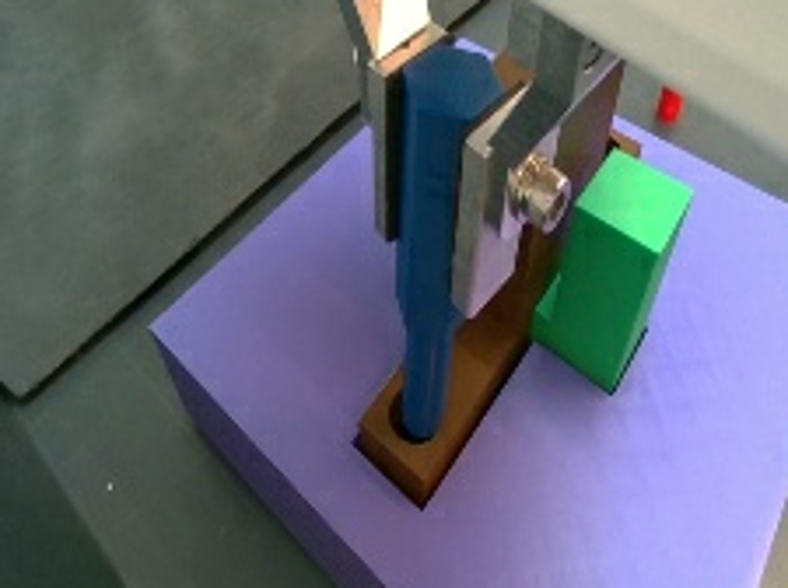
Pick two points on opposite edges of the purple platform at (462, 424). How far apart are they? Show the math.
True span ≈ 24.4 cm
Endpoints: (156, 326), (776, 525)
Apparent span = sqrt((776 - 156)^2 + (525 - 326)^2) = 651 px
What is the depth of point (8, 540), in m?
0.189
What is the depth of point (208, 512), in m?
0.252
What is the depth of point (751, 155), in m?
0.368
